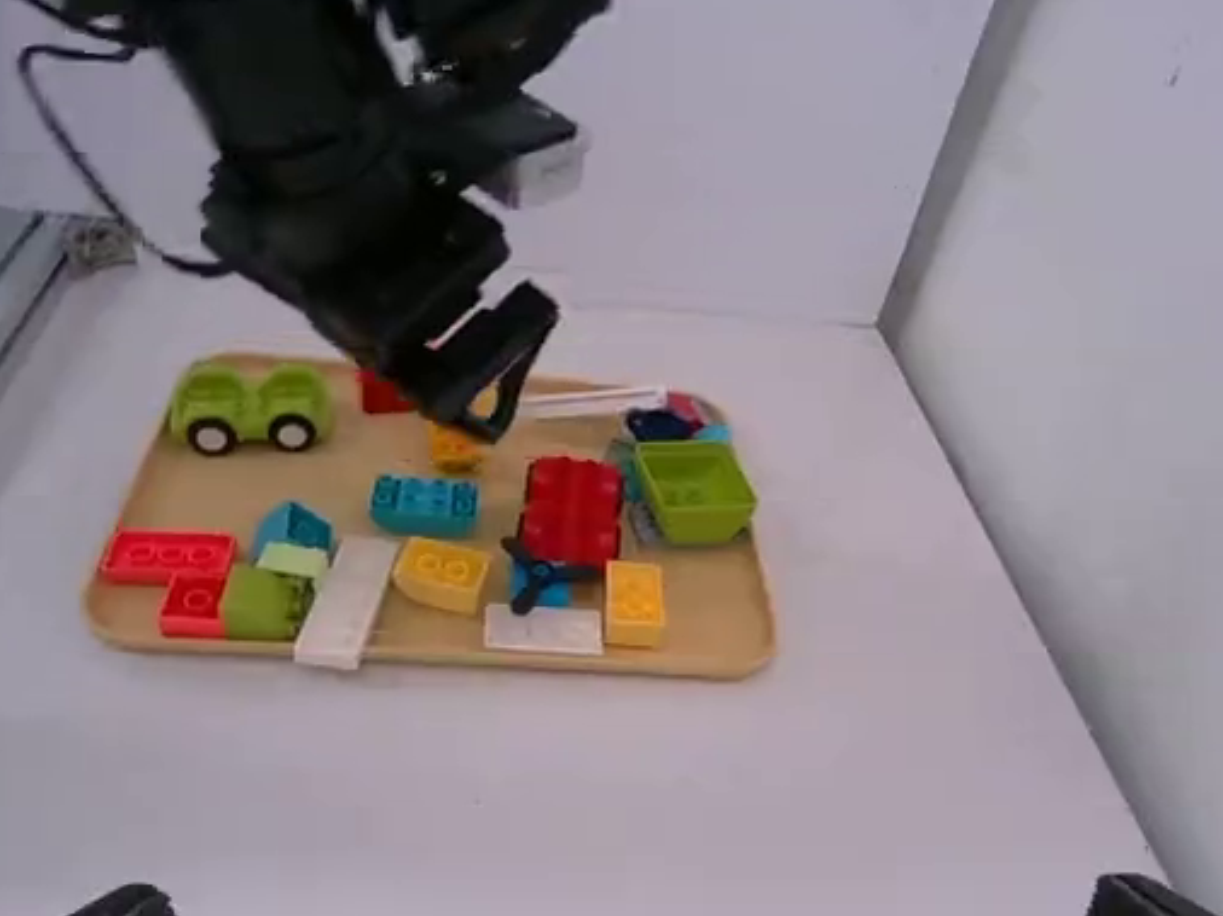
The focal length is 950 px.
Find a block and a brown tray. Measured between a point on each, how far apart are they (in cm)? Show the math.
Block: at (441, 576), depth: about 52.9 cm
Brown tray: at (719, 636), depth: about 55.7 cm
Offset in the image plane: about 16.1 cm
Depth offset = 55.7 - 52.9 = 2.8 cm
Distance = sqrt(offset in the image plane^2 + depth offset^2) = sqrt(16.1^2 + 2.8^2) = 16.3 cm
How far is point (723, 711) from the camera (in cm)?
52.3
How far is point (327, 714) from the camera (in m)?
0.482
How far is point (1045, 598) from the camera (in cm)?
64.1
